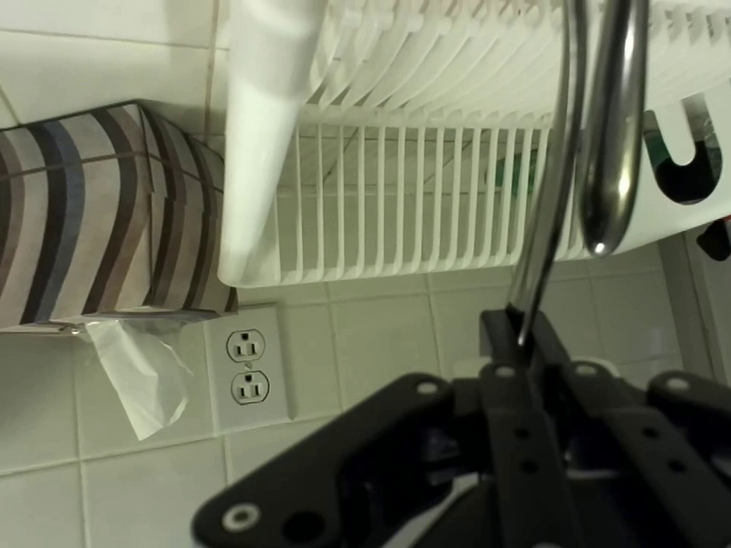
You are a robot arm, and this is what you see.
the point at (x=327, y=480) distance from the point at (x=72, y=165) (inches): 13
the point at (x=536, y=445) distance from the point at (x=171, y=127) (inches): 15
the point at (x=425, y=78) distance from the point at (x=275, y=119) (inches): 8
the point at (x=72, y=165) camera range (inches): 14
